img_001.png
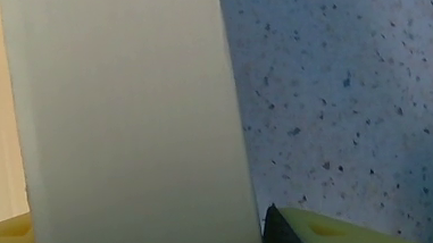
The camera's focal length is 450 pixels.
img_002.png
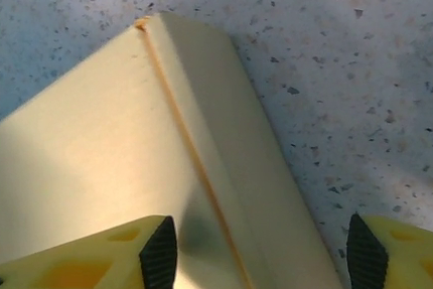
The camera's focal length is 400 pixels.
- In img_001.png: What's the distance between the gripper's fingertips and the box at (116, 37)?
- The distance separating the box at (116, 37) from the fingertips is 1.8 in.
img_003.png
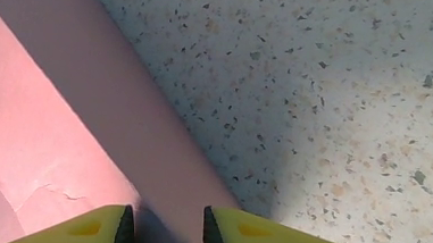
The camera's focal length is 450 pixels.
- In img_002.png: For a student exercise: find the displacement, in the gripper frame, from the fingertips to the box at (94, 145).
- Measured from the fingertips in the gripper frame, the box at (94, 145) lies 2.1 in to the left, 0.0 in up and 1.4 in forward.
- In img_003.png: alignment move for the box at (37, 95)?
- To aim the arm at the box at (37, 95), jog it 1.4 in to the left and 0.5 in up.
